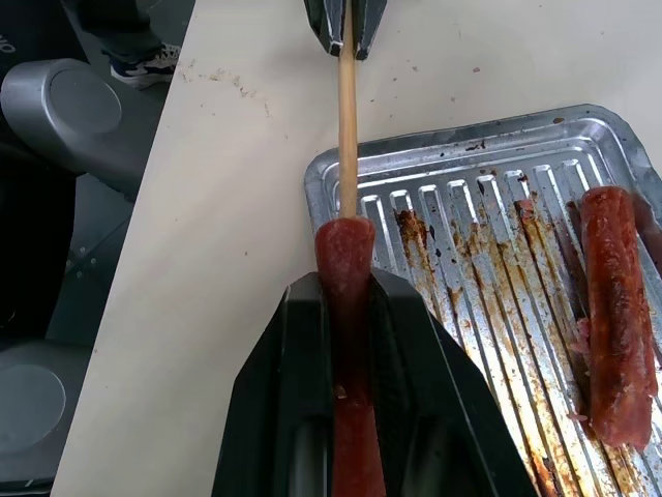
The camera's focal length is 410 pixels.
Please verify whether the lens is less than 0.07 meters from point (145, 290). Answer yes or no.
No
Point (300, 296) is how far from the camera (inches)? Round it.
About 3 inches from the camera.
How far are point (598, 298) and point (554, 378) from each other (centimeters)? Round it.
About 3 centimeters apart.
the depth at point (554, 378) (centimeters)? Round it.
16 centimeters, roughly.
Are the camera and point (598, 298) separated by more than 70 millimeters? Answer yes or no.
Yes
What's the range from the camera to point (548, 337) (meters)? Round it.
Depth: 0.16 meters.
